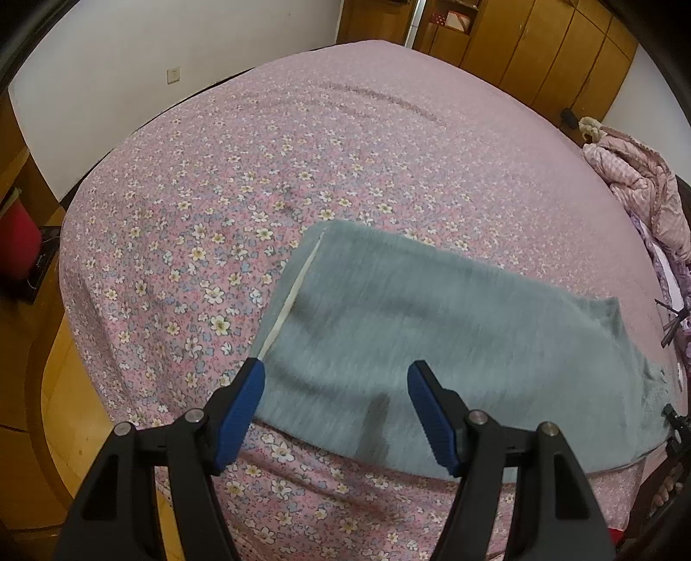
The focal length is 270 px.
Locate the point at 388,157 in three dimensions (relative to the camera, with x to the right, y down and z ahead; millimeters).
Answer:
(53, -137, 237)

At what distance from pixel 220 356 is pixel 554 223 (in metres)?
0.39

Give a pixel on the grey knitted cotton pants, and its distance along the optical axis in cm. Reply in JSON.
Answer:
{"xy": [432, 337], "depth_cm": 15.3}

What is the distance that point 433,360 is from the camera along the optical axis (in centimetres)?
14.8

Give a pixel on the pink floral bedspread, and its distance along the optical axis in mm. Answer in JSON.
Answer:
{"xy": [259, 173], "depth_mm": 203}

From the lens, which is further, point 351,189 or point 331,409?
point 351,189

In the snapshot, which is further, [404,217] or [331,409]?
[404,217]

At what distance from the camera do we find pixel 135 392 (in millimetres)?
117

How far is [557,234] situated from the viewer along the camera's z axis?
24.3 cm

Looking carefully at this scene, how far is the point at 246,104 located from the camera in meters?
0.27

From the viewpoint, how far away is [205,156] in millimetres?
210

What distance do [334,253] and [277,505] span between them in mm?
154

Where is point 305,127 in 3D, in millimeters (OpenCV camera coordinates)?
(-33, -183, 248)

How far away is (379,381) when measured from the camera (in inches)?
5.37

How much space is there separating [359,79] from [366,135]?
0.723ft

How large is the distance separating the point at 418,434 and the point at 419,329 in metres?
0.06

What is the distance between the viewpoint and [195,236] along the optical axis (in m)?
0.17

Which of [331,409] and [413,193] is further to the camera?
[413,193]

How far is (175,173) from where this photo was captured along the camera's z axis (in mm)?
196
